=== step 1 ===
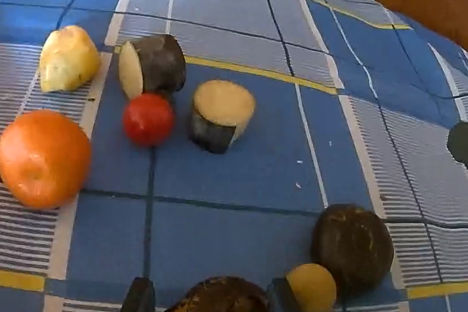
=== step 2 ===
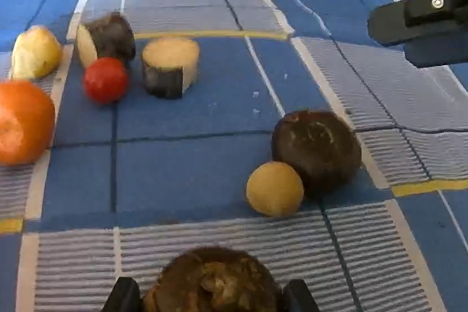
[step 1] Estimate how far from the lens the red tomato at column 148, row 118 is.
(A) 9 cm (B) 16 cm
B
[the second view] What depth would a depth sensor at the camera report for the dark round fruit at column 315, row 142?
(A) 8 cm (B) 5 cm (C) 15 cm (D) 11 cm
C
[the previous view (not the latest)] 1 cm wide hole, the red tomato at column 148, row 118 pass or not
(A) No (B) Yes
A
